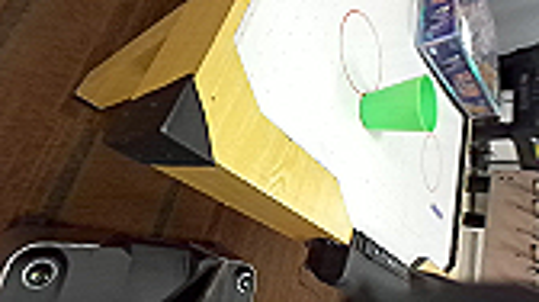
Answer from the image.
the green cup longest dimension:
10.6 cm
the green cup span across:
5.8 cm
